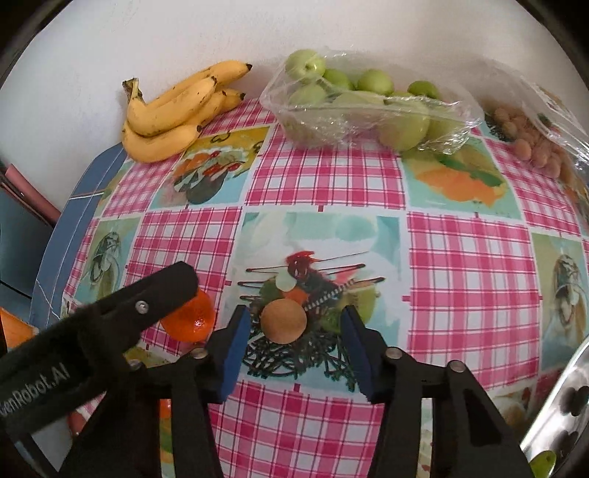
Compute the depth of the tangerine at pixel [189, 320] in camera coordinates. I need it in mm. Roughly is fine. Estimated at 121 mm.
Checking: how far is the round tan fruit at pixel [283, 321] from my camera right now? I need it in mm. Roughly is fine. 116 mm or so.
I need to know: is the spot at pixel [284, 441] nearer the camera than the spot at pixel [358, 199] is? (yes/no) Yes.
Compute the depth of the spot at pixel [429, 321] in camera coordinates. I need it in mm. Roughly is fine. Roughly 114 mm from the viewpoint.
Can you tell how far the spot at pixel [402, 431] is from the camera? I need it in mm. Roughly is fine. About 40 mm.
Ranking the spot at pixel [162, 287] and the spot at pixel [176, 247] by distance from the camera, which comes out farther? The spot at pixel [176, 247] is the more distant one.
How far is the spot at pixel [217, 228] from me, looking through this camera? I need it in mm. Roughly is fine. It's roughly 174 mm from the lens.
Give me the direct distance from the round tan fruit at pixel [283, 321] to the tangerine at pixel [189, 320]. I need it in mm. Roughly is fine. About 57 mm.
